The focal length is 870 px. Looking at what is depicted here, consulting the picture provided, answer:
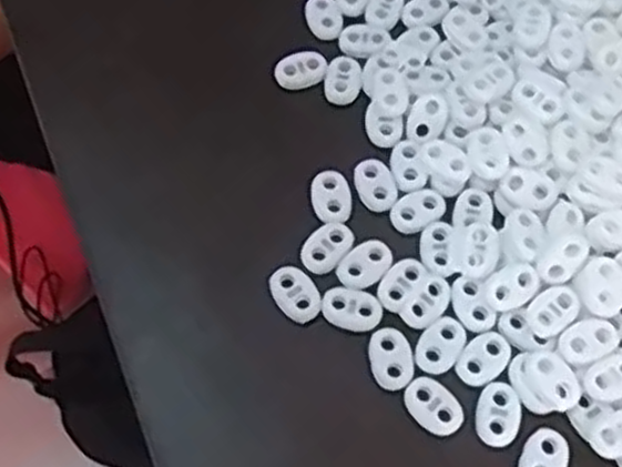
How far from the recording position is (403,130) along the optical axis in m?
0.354

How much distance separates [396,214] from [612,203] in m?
0.082

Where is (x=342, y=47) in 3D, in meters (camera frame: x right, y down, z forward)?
(0.013, -0.080, 0.373)

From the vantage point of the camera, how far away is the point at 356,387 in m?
0.313

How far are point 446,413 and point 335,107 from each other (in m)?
0.134

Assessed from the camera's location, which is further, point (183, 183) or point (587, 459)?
point (183, 183)

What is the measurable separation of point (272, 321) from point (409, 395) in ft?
0.188

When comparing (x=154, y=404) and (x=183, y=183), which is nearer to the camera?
(x=154, y=404)

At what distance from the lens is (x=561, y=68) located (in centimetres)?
35.8

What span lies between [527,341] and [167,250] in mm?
140

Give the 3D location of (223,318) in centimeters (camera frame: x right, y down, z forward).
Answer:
(-3.3, 3.2, 32.6)

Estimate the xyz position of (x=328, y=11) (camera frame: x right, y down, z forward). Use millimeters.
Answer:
(8, -98, 381)

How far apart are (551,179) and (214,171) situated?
0.134 meters

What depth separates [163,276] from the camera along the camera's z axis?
13.02 inches

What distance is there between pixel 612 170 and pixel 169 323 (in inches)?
6.95

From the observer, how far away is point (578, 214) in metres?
0.329

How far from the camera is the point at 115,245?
1.096 feet

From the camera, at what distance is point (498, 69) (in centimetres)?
35.1

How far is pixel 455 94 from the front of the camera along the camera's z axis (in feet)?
1.166

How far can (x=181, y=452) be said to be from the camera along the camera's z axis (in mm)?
303
